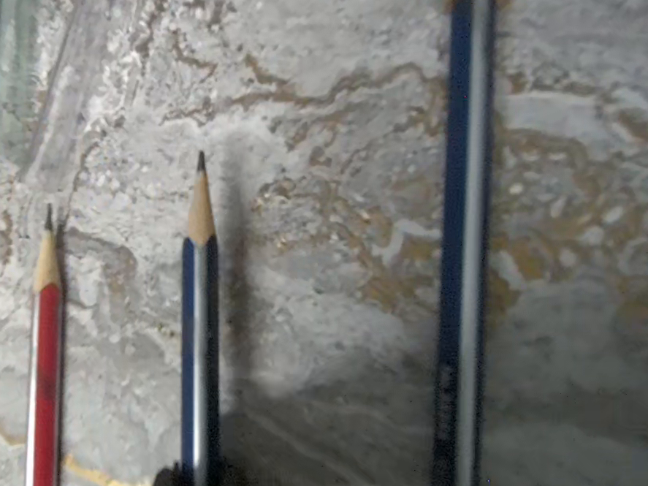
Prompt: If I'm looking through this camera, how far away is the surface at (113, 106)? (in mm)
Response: I'd estimate 113 mm.

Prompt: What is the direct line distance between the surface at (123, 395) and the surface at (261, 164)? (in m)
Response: 0.059 m or so.

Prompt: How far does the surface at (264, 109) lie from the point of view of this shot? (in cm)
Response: Around 10.4 cm.

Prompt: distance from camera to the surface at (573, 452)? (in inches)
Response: The camera is 3.5 in from the surface at (573, 452).

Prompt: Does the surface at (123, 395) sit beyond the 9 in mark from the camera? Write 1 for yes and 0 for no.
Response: 0

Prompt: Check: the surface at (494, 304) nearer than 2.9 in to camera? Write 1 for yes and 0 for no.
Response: 0

